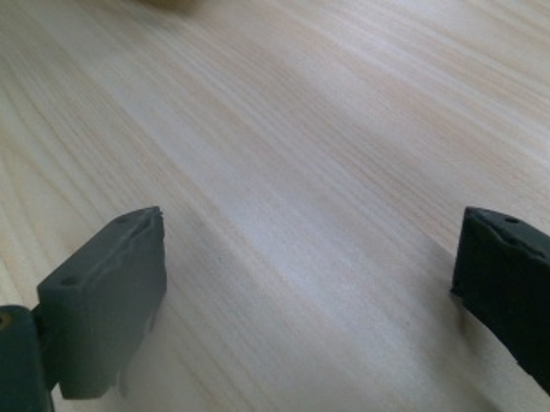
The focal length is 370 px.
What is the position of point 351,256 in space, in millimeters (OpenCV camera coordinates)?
(22, 15, 107)

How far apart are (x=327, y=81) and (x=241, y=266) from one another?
79 mm

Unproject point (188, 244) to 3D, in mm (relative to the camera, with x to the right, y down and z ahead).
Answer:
(-25, 11, 110)

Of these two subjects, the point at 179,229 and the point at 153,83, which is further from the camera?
the point at 153,83

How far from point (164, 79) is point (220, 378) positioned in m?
0.107

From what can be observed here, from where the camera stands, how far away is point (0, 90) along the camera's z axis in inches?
5.53

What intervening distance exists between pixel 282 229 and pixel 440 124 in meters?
0.069

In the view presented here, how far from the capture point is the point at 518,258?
71 millimetres

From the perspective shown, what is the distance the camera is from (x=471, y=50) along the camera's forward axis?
0.148 meters

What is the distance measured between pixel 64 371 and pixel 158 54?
0.125 meters

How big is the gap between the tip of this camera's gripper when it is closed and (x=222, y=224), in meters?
0.025

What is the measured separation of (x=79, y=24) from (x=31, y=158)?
7.0cm

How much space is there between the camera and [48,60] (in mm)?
148

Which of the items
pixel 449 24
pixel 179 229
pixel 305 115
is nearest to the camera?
pixel 179 229

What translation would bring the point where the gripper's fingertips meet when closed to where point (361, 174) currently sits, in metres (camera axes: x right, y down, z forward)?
(0.019, -0.017, 0.008)

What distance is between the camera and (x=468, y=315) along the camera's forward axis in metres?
0.099

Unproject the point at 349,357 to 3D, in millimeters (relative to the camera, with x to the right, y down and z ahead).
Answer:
(19, 39, 94)

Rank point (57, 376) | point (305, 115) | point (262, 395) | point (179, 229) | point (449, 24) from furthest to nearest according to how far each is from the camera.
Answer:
1. point (449, 24)
2. point (305, 115)
3. point (179, 229)
4. point (262, 395)
5. point (57, 376)

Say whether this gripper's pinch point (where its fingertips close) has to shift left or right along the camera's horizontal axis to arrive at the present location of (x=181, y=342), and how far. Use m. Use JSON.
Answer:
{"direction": "left", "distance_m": 0.033}

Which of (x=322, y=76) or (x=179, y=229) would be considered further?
(x=322, y=76)

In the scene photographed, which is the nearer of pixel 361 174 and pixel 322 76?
pixel 361 174

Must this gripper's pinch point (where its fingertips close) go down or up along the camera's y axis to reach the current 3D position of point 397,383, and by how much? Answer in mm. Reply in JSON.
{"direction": "down", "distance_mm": 37}

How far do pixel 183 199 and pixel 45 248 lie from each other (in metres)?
0.042

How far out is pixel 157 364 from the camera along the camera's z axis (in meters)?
0.094

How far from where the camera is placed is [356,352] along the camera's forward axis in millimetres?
95

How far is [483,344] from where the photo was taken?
9.6 centimetres

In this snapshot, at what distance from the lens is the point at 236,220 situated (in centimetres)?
11.3
